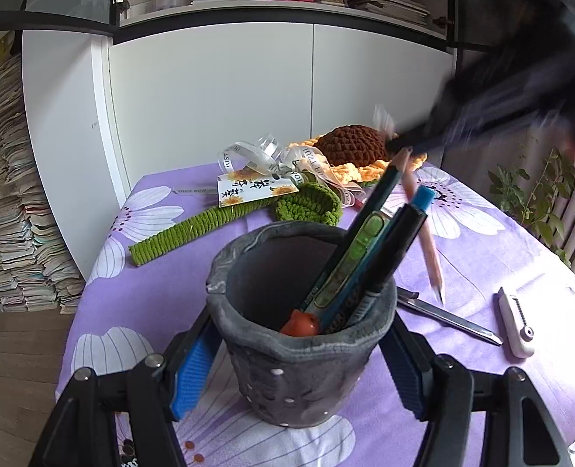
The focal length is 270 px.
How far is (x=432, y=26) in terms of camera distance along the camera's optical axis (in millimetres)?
653

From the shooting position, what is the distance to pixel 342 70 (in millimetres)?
629

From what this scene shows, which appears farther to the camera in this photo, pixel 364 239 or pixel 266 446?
pixel 266 446

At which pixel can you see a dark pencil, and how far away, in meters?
(372, 204), 0.098 meters

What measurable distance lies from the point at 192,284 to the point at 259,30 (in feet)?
2.023

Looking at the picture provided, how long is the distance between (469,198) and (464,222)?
0.097m

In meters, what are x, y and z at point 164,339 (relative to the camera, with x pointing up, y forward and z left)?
(-0.081, 0.179, 0.096)

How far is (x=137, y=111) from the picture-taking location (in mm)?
546

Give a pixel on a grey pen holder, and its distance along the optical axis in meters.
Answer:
[301, 342], 0.075 meters

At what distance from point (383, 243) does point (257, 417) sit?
13.2cm

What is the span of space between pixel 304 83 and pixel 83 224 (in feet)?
2.360

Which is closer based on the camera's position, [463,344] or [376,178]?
[463,344]

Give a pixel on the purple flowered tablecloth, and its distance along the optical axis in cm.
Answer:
(497, 255), 25.3 cm

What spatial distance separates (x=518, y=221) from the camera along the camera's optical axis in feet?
1.608

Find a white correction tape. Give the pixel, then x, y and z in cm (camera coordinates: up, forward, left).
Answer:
[515, 321], at (-7.5, 15.8, -19.5)

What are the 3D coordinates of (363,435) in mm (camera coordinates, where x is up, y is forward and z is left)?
(-120, 121, -44)

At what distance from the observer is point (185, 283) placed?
231mm

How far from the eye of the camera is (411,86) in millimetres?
694

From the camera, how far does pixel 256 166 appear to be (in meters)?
0.334

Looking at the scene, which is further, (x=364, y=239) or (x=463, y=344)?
(x=463, y=344)

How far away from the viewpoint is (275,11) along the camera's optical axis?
1.686 ft
